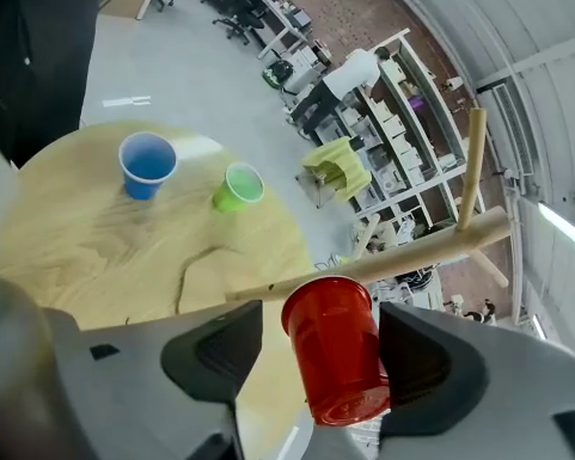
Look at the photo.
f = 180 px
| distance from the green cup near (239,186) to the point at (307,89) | 3.0 m |
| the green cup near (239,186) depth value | 0.3 m |
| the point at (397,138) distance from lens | 2.0 m |
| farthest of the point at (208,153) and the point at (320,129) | the point at (320,129) |
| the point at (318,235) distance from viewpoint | 1.9 m |
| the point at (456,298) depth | 2.3 m |
